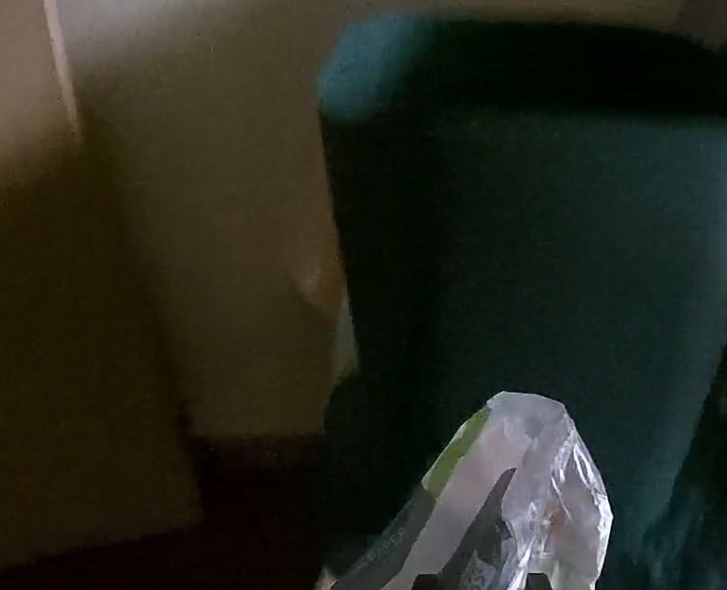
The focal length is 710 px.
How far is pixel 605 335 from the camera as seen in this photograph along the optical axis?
1.011 feet

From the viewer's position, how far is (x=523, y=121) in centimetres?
25.2

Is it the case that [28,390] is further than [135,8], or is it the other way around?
[28,390]

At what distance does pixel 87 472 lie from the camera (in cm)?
83.2

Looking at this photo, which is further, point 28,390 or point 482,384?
point 28,390

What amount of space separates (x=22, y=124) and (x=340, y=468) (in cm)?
43.5

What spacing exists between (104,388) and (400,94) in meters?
0.510

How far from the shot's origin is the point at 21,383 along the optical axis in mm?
738

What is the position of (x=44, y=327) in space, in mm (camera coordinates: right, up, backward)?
(-349, -23, -709)

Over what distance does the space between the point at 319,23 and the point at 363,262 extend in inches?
16.25

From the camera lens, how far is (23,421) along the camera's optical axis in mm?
764

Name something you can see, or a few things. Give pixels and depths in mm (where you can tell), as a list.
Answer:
- teal waste bin [545, 218]: 274 mm
- crumpled clear plastic wrapper [535, 494]

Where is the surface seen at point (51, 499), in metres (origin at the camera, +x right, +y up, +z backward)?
(-0.425, -0.251, -0.840)

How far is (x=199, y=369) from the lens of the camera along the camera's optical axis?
89.3 centimetres

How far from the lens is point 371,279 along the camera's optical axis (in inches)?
12.77

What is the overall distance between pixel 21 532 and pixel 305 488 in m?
0.422

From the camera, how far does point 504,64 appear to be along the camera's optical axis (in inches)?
17.73

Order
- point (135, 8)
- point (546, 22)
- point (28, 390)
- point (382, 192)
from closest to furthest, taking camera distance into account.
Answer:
point (382, 192) → point (546, 22) → point (135, 8) → point (28, 390)
